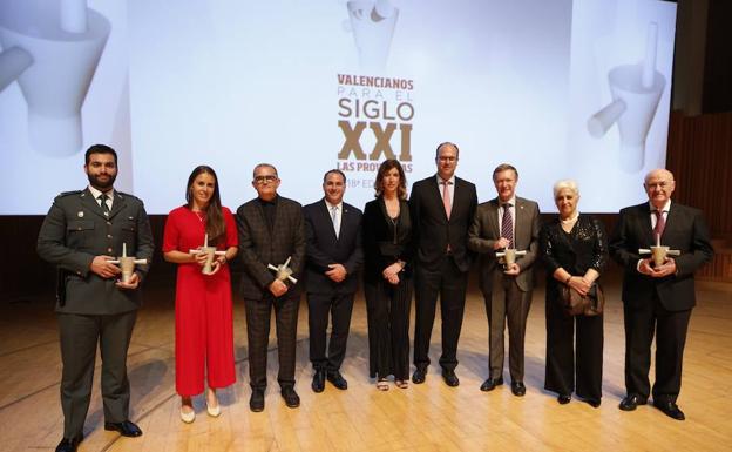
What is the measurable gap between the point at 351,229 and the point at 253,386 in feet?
3.82

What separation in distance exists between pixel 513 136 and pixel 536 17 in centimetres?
136

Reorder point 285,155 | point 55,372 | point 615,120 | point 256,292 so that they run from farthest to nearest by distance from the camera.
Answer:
point 615,120 > point 285,155 > point 55,372 > point 256,292

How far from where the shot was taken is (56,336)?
4.61 m

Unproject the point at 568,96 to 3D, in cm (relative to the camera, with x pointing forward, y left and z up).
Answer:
(562, -240, 153)

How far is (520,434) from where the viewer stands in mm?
2635

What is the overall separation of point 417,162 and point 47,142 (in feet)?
11.3

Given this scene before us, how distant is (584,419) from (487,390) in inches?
25.2

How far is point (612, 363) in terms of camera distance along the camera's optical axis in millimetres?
3910

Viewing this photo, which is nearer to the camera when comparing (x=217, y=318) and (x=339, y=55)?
(x=217, y=318)

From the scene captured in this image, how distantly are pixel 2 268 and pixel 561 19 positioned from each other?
309 inches

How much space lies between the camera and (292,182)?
4762 mm

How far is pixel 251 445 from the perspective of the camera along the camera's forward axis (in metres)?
2.49

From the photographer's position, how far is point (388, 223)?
309cm

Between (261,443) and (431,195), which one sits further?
(431,195)

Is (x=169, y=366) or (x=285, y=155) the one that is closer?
(x=169, y=366)

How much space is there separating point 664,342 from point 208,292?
8.94ft

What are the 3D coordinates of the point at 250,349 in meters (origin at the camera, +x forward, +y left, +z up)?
(2.92, 0.71, -0.76)

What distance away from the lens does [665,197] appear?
108 inches

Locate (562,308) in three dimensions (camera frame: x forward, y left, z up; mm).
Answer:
(2936, -1215, -508)

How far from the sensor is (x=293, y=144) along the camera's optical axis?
15.5 ft

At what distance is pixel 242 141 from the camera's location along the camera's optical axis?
15.0ft

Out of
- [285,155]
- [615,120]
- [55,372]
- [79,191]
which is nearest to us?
[79,191]
